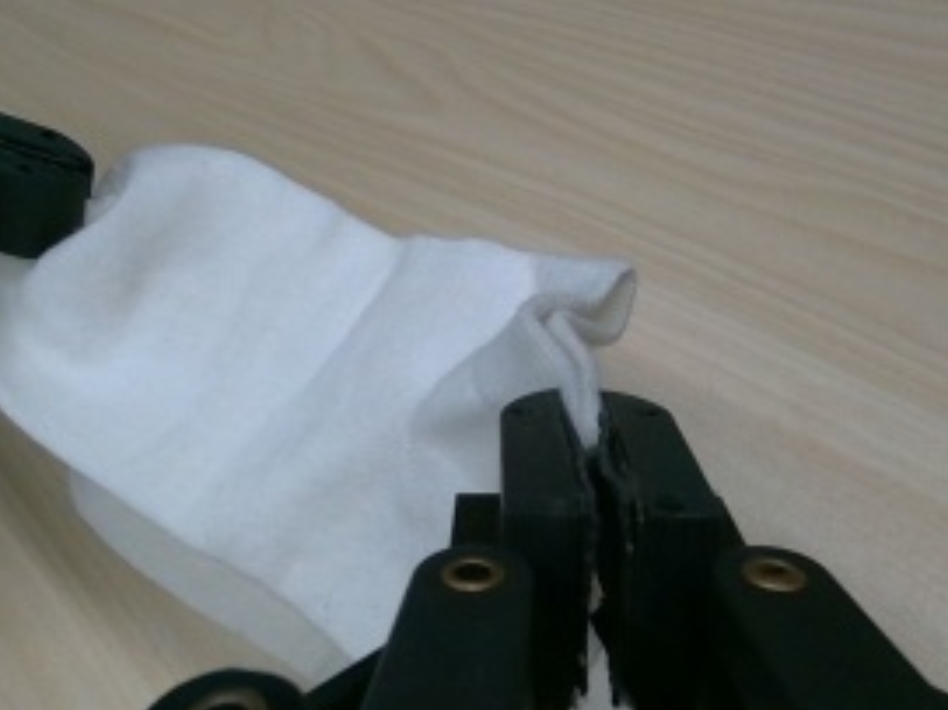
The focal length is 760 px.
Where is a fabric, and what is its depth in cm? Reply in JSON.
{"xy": [264, 361], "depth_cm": 16.2}
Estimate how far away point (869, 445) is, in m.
0.181
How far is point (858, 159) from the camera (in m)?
0.231
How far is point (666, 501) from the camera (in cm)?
7.8
